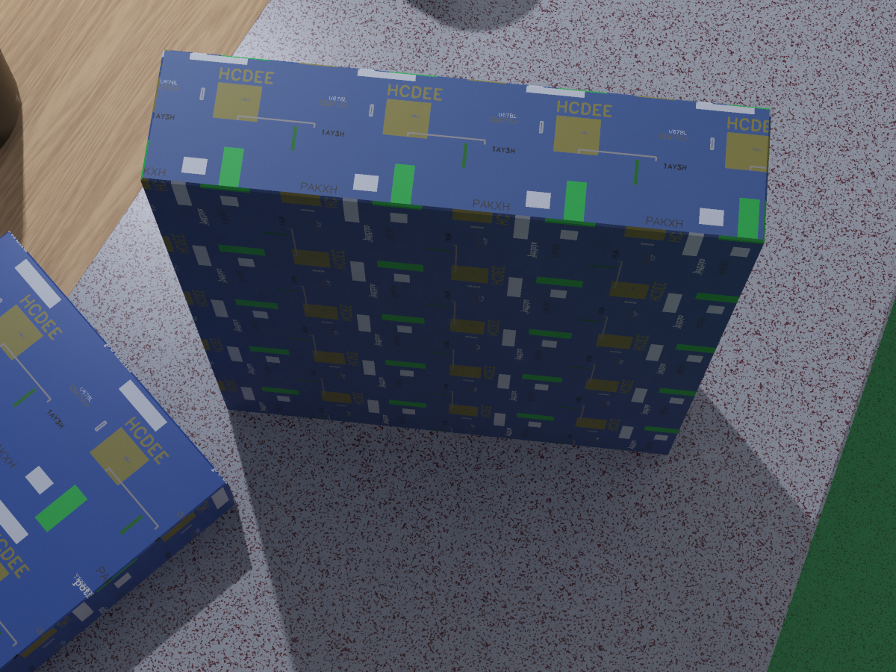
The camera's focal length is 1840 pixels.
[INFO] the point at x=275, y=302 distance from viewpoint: 75.7 cm
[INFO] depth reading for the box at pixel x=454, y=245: 67.5 cm
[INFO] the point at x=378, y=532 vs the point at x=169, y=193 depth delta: 24.1 cm
